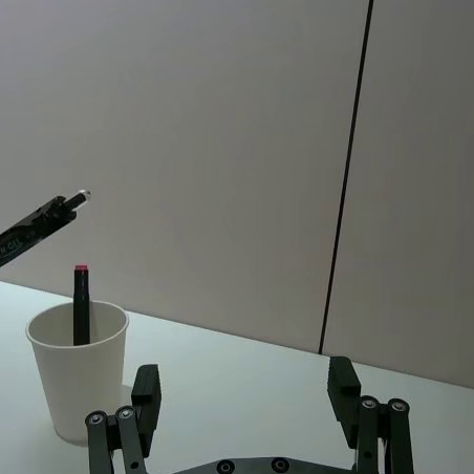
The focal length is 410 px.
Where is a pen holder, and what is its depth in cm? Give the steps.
Pixel: (82, 367)
Opposite edges: (42, 383), (123, 359)
Apparent size = √((123 - 42)² + (383 - 359)²) = 84 px
Physical size ≈ 7.3 cm
Distance = focal length · physical size / apparent size = 410 · 7.3 / 84 = 35.6 cm
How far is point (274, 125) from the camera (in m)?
0.478
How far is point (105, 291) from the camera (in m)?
0.643
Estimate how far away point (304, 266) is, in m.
0.521
